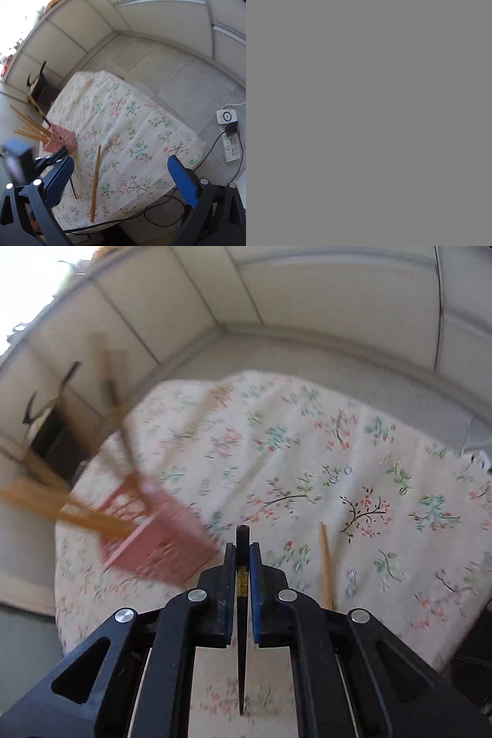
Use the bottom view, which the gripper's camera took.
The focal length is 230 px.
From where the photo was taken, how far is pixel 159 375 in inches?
42.04

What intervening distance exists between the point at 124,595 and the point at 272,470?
0.245m

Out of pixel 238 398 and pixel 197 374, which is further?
pixel 197 374

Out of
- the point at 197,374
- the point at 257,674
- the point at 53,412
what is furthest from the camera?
the point at 197,374

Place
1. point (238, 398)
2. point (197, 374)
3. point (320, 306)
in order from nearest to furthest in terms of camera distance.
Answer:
point (238, 398)
point (320, 306)
point (197, 374)

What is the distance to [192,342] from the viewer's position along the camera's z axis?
3.485ft

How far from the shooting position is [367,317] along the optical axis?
1.524 ft

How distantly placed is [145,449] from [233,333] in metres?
1.093

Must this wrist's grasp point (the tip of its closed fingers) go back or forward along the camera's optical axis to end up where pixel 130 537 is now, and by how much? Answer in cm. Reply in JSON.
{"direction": "forward", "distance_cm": 2.5}

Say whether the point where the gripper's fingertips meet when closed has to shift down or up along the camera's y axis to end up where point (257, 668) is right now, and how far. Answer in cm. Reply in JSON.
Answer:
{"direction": "down", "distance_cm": 12.3}

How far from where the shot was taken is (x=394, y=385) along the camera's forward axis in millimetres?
560

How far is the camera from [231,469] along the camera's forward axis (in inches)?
11.06

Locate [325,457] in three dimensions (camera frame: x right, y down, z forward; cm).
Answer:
(8.6, -3.7, 24.0)

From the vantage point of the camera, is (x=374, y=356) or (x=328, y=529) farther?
(x=374, y=356)

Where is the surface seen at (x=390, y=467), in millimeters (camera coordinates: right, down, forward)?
(148, -25, 205)

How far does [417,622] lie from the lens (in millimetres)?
132

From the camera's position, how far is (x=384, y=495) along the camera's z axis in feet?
0.648

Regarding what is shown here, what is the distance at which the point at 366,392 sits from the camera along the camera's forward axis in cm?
59.0

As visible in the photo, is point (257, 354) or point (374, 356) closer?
point (374, 356)

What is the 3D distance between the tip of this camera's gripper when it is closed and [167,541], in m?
0.080

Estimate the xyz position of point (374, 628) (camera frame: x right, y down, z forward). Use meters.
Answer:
(0.041, 0.044, 0.057)

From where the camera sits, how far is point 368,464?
0.216 m

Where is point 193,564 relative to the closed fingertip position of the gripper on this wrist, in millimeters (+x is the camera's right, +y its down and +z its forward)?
(-52, 38, 93)

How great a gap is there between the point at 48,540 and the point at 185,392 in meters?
0.730

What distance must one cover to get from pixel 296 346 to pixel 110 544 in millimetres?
980

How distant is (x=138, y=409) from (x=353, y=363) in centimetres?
70.2

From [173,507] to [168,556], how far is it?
4.4 centimetres
